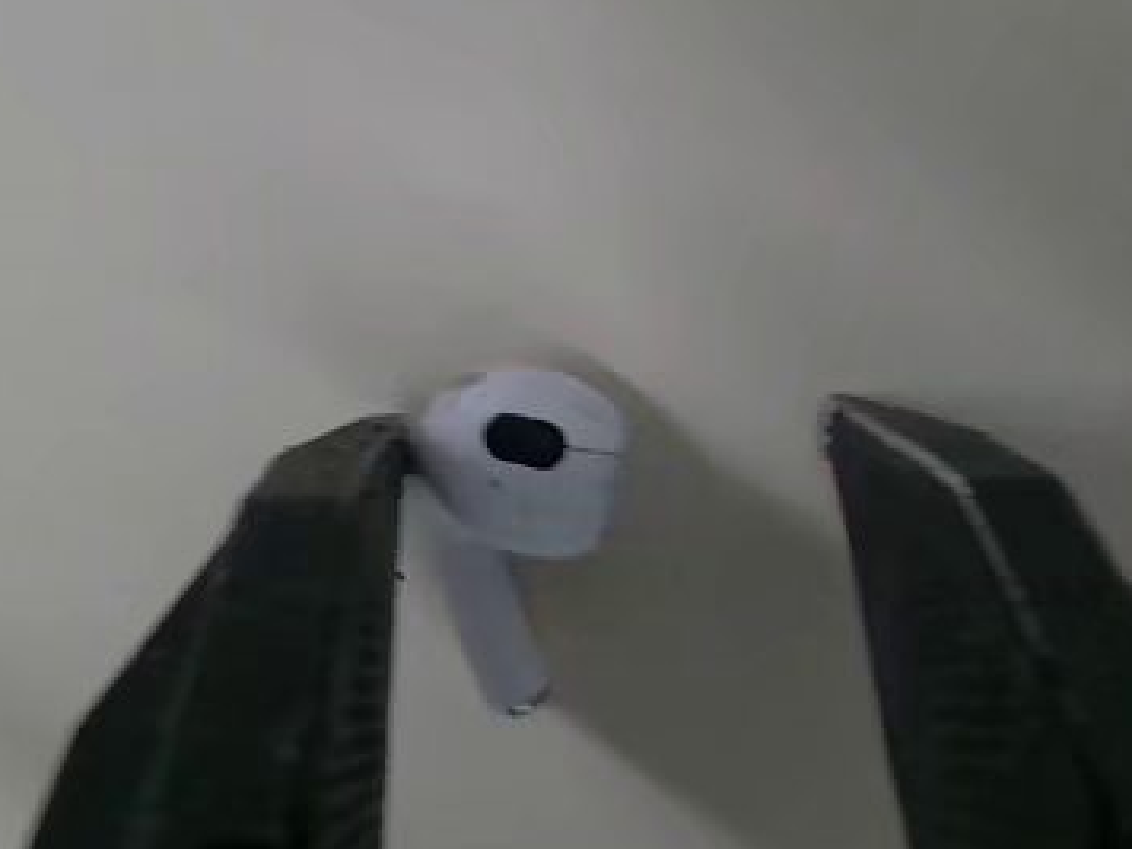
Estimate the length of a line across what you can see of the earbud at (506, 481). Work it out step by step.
Actual span ≈ 2.6 cm
Opposite edges: (454, 631), (546, 370)
Apparent span = sqrt((546 - 454)^2 + (631 - 370)^2) = 277 px
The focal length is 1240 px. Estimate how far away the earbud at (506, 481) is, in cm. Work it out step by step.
Depth = focal length * actual span / apparent span = 1240 * 2.6 / 277 = 11.6 cm
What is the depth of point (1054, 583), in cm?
6.9
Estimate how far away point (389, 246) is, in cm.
11.0
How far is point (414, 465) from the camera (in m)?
0.11
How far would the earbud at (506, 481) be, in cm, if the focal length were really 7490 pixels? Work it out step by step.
Depth = focal length * actual span / apparent span = 7490 * 2.6 / 277 = 70.3 cm
